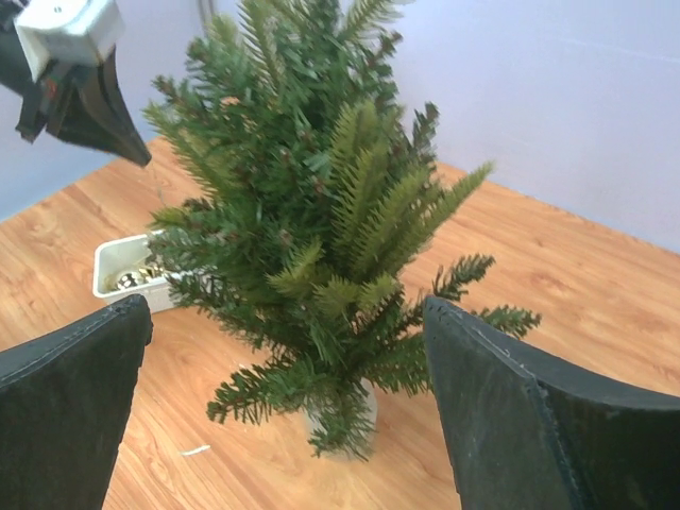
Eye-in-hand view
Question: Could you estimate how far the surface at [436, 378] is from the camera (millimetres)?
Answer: 137 mm

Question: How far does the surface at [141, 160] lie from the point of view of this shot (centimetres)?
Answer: 41.5 cm

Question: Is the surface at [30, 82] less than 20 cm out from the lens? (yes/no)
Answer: no

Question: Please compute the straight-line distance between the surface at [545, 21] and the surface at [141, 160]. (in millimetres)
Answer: 511 mm

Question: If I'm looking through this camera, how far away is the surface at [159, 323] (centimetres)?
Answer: 57.3 cm

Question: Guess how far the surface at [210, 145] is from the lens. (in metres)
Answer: 0.225 m

